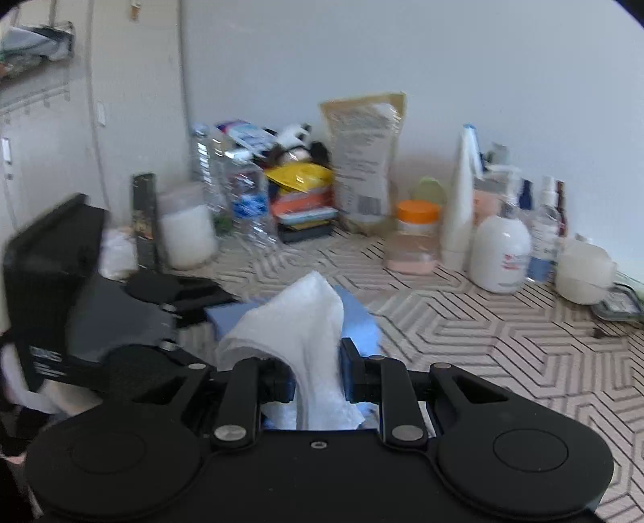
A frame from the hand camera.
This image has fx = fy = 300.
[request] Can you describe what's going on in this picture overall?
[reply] A black gripper reaches over a surface with a geometric line pattern, with a crumpled white tissue or cloth and something blue between its jaws. Bottles, jars, a pouch and other small items are lined up along a pale wall, and another dark piece of equipment stands on the left.
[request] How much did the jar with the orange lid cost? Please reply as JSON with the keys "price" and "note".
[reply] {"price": null, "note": "The photo doesn't show what the jar cost, so I can't tell."}
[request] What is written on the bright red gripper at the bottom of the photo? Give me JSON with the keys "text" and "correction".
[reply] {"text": null, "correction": "The gripper at the bottom is black, not bright red, and no writing can be read on it."}
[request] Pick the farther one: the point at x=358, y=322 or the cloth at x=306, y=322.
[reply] the point at x=358, y=322
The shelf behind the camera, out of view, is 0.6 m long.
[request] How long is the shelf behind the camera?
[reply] 0.6 m
